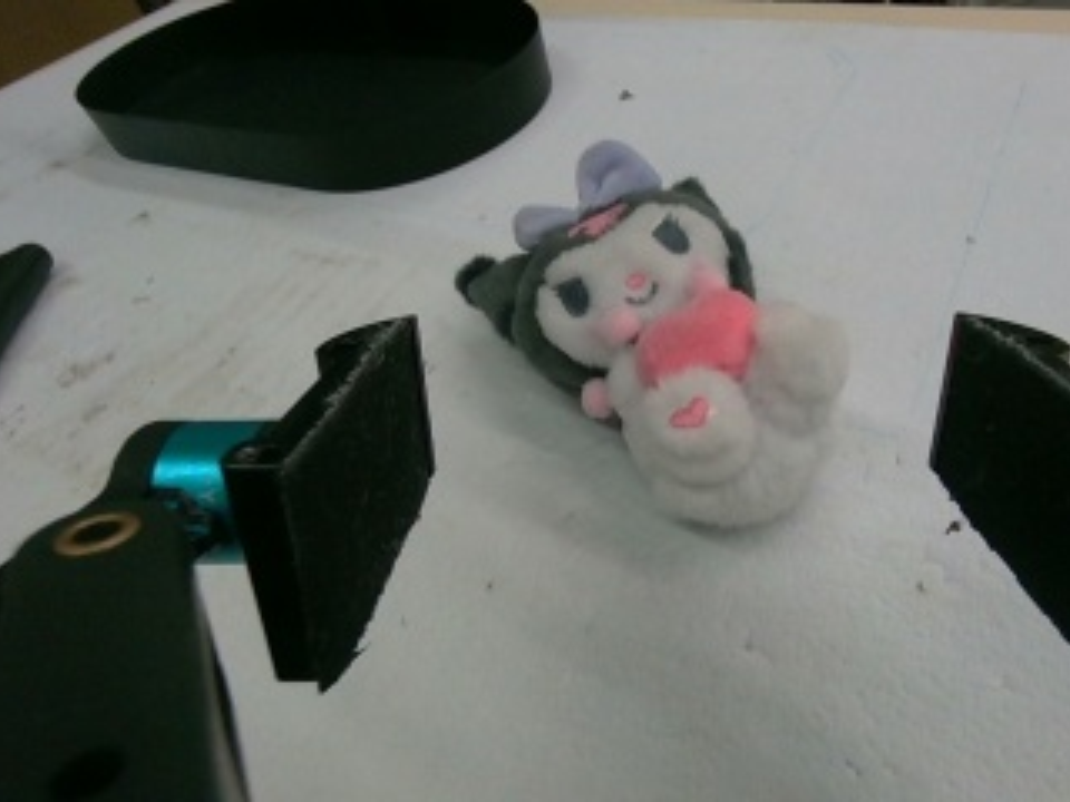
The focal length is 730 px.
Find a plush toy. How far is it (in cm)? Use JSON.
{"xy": [623, 305], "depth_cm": 17.8}
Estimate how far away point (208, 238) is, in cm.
32.8
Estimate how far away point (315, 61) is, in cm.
45.4
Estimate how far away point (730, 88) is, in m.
0.34
